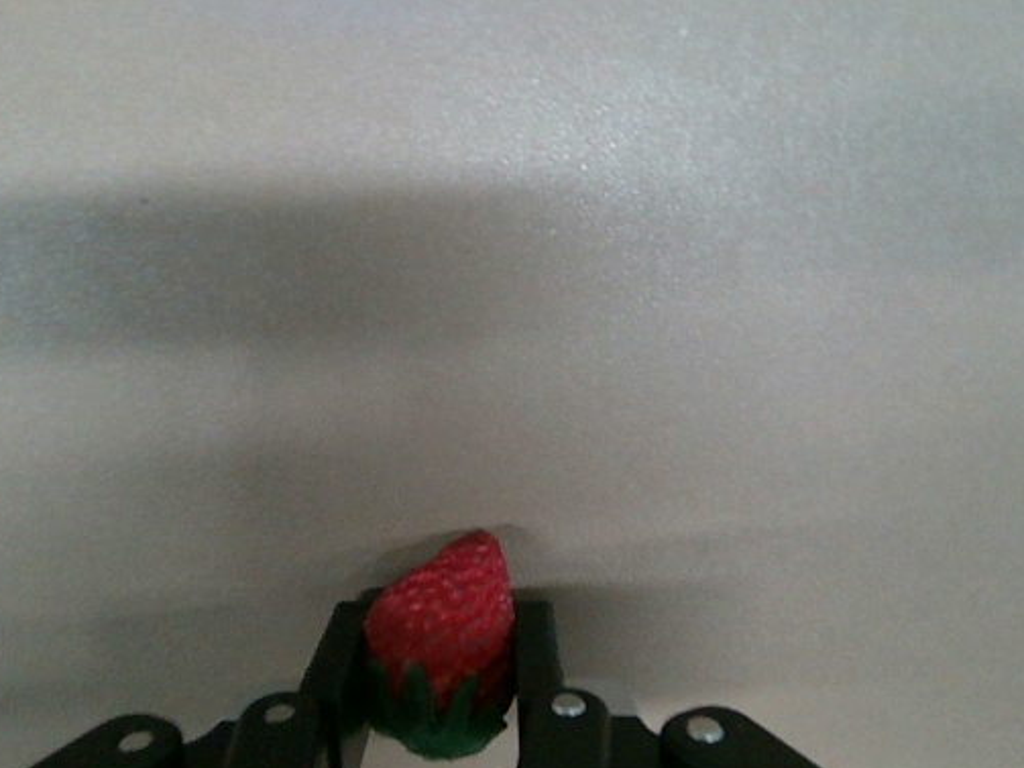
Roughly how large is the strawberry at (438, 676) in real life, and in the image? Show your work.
Actual size ≈ 3.4 cm
Edges: (438, 555), (438, 756)
Apparent size = 756 - 555 = 201 px
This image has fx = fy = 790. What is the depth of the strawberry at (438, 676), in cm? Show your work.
Depth = focal length * actual size / apparent size = 790 * 3.4 / 201 = 13.4 cm
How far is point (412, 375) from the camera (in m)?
0.148
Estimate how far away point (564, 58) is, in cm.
13.9
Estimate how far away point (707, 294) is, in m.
0.148
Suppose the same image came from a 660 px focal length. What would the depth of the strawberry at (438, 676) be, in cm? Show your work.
Depth = focal length * actual size / apparent size = 660 * 3.4 / 201 = 11.2 cm
